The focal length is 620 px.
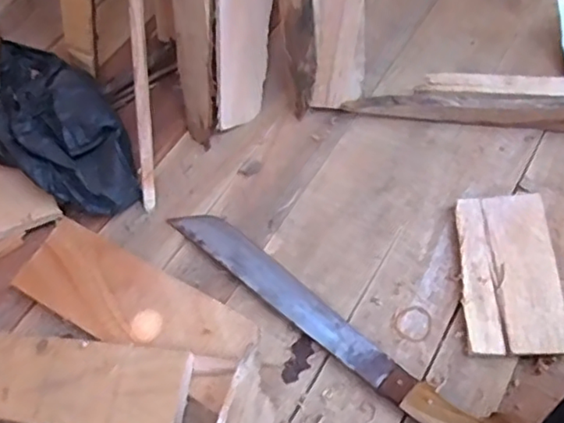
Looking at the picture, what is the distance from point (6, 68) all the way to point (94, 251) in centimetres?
26.7

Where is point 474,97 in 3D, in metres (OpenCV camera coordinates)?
(0.230, -0.136, 0.733)

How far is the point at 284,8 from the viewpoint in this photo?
740mm

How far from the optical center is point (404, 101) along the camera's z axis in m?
0.746

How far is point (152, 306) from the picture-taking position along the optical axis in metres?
0.653

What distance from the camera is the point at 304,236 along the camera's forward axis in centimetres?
70.1

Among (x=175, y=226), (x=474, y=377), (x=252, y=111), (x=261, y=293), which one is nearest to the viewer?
(x=474, y=377)

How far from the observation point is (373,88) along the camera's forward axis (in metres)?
0.823

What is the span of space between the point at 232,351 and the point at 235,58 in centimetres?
35.6

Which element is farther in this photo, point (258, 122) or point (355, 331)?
point (258, 122)

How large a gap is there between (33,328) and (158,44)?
1.420 ft

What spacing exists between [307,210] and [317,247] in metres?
0.052

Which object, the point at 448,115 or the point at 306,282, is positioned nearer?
the point at 306,282

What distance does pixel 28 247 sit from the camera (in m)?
0.727

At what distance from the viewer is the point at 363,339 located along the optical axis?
617mm

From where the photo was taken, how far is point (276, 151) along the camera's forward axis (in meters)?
0.774

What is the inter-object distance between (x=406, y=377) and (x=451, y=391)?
0.148 ft

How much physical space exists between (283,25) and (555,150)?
0.356 metres

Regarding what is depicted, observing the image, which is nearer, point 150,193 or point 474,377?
point 474,377

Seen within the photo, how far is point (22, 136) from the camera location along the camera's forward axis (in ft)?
2.329

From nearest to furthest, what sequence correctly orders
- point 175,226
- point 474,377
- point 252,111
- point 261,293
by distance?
point 474,377, point 261,293, point 175,226, point 252,111

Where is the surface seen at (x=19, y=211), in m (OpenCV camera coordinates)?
(-0.299, 0.000, 0.717)

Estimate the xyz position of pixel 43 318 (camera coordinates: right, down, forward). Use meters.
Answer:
(-0.256, 0.115, 0.674)
